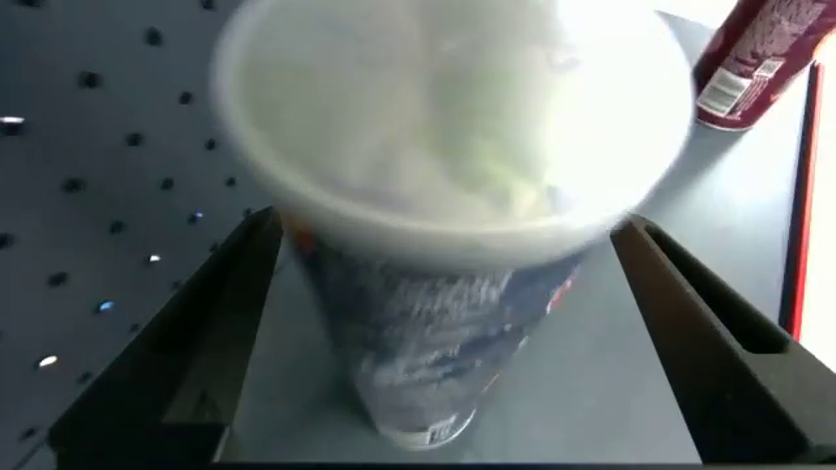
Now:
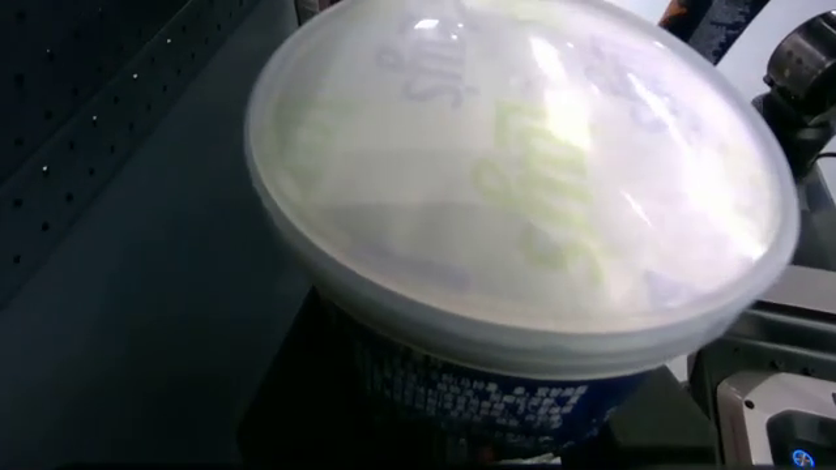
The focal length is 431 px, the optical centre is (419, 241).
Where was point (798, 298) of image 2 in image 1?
out of view
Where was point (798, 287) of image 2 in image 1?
out of view
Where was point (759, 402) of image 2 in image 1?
out of view
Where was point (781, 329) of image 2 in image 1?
out of view
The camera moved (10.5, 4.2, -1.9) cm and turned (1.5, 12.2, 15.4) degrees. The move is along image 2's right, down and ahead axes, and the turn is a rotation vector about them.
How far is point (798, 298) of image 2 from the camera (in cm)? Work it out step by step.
Same point in image 1: out of view, so can't triangulate
Depth by eye ≈ 40.9 cm
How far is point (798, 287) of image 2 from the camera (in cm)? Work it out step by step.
Same point in image 1: out of view, so can't triangulate
Depth by eye ≈ 41.5 cm
